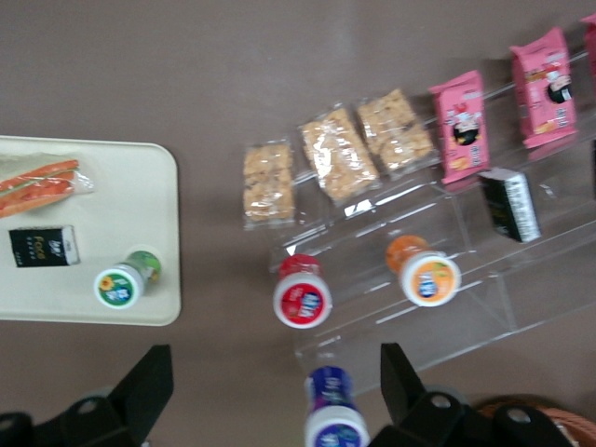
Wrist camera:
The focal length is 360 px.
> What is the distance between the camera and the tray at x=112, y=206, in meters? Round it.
About 0.50 m from the camera.
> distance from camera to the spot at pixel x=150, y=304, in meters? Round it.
Maybe 0.53 m.
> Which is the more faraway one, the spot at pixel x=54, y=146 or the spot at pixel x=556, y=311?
Looks like the spot at pixel x=556, y=311.
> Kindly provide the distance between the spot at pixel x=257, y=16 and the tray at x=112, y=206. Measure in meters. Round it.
I'd say 0.32 m.
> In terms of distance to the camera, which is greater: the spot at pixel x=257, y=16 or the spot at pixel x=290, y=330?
My answer is the spot at pixel x=290, y=330.
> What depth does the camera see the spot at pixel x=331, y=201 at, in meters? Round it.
Estimated at 0.50 m.
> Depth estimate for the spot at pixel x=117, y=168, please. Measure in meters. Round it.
Around 0.49 m.
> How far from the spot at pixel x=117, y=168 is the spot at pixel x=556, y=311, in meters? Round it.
Somewhere around 0.68 m.
